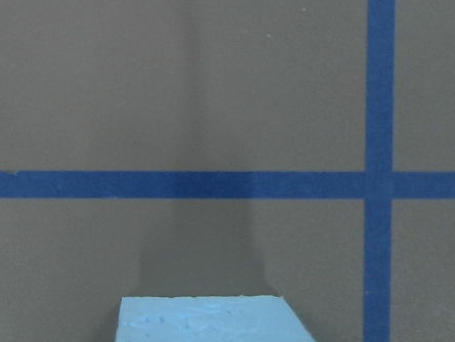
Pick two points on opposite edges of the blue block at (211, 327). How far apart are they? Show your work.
True size ≈ 5.6 cm
Edge pixels: (119, 327), (303, 327)
Size in the image = 303 − 119 = 184 px
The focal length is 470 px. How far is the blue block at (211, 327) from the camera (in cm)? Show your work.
Depth = focal length × true size ÷ size in the image = 470 × 5.6 ÷ 184 = 14.3 cm
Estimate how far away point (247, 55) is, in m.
0.172
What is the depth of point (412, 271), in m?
0.174
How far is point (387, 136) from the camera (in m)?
0.173
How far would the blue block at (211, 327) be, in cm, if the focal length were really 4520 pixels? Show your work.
Depth = focal length × true size ÷ size in the image = 4520 × 5.6 ÷ 184 = 137.6 cm
